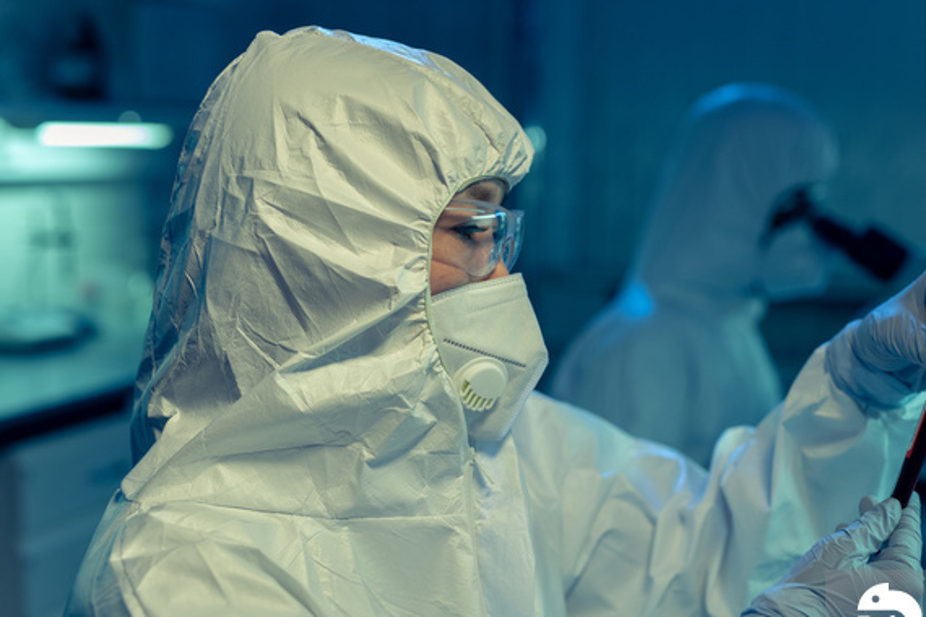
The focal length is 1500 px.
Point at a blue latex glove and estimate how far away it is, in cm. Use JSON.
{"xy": [847, 582], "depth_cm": 99.6}
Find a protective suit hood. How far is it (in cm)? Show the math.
Pixel: (314, 276)
Opposite edges: (250, 505), (377, 43)
Span in the image = √((377 − 250)² + (505 − 43)²) = 479 px
Real span ≈ 31.9 cm
Distance from the camera = focal length × real span ÷ span in the image = 1500 × 31.9 ÷ 479 = 99.9 cm
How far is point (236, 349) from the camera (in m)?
0.993
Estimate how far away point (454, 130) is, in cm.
102.2
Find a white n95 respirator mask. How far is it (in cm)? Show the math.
Pixel: (489, 351)
Opposite edges: (483, 281), (499, 440)
Span in the image = √((499 − 483)² + (440 − 281)²) = 160 px
Real span ≈ 11.5 cm
Distance from the camera = focal length × real span ÷ span in the image = 1500 × 11.5 ÷ 160 = 107.8 cm
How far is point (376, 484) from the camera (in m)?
1.013
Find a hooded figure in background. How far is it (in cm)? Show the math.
Pixel: (709, 276)
Opposite edges: (640, 435), (783, 91)
Span in the image = √((783 − 640)² + (435 − 91)²) = 373 px
Real span ≈ 49.6 cm
Distance from the camera = focal length × real span ÷ span in the image = 1500 × 49.6 ÷ 373 = 199.5 cm
